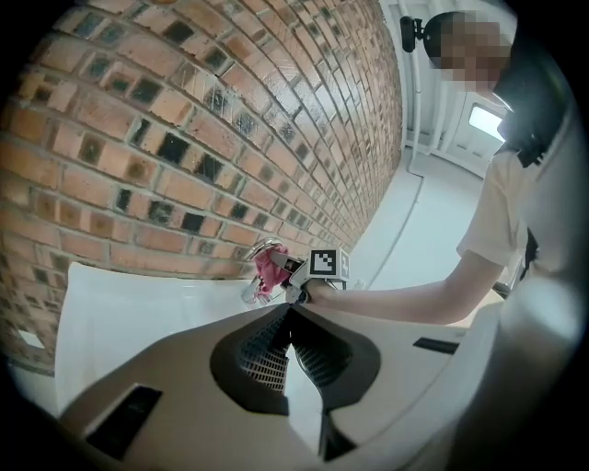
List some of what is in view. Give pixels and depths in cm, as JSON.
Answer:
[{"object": "cloth", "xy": [271, 269], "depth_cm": 34.7}, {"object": "faucet", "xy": [259, 246], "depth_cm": 33.6}]

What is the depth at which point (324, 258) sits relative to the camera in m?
0.27

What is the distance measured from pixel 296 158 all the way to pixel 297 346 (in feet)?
1.38

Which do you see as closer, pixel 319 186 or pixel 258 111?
pixel 258 111

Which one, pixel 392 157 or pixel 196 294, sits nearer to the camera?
pixel 196 294

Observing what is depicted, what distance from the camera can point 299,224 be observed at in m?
0.56

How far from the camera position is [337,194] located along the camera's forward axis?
64.8 cm

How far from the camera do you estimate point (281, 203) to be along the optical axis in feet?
1.40

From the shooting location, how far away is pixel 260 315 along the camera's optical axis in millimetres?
86

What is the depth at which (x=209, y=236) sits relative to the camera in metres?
0.32

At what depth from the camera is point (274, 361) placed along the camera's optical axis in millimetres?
78

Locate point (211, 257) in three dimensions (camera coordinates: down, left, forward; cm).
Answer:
(6.4, 22.5, 34.5)

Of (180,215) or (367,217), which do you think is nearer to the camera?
(180,215)

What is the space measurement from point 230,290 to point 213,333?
421 millimetres

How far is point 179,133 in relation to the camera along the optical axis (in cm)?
16.8

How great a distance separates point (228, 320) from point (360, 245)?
170.1 cm

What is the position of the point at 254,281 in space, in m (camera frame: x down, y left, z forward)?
(0.158, 0.129, 0.440)

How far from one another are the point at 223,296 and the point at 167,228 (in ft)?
0.86
